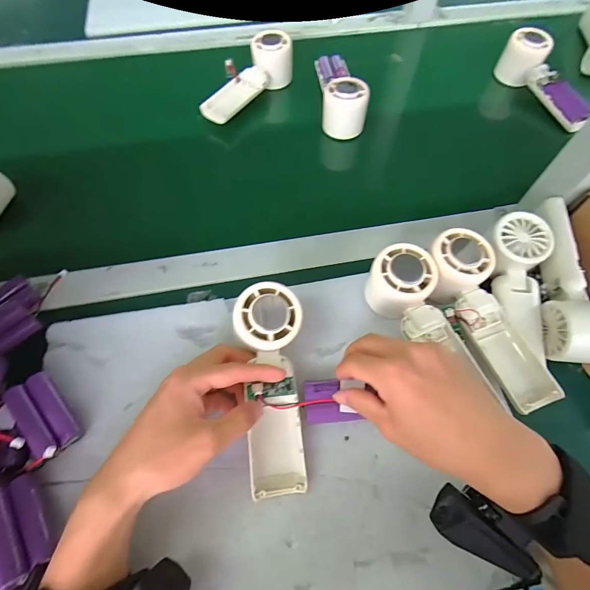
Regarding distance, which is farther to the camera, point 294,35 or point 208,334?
point 294,35

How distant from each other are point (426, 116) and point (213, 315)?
593mm

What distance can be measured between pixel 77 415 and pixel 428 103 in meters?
0.735

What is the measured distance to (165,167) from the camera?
577 millimetres

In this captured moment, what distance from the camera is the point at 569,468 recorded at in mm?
212

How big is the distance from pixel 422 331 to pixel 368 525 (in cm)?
16.1

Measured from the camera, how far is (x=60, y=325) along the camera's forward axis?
340 mm

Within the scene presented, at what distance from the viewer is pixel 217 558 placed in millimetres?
266

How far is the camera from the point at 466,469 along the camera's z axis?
0.709ft

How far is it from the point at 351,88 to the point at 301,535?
0.481m

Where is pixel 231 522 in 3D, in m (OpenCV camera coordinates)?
(-0.048, 0.174, 0.272)

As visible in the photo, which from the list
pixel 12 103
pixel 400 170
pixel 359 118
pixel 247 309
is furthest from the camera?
pixel 400 170

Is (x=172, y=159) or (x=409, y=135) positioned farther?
(x=409, y=135)

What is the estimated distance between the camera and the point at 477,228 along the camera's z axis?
16.55 inches

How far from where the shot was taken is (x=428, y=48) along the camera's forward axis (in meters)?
0.631

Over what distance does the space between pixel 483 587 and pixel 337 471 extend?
0.410 ft

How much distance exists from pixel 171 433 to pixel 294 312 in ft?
0.417

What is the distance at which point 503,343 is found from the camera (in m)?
0.324

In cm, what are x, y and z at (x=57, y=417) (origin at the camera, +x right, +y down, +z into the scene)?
(-19.6, 10.1, 29.3)

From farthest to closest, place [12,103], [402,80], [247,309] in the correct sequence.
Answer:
[402,80] > [12,103] > [247,309]

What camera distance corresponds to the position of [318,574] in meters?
0.260

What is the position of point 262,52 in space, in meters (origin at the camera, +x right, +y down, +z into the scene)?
(-0.046, -0.338, 0.492)
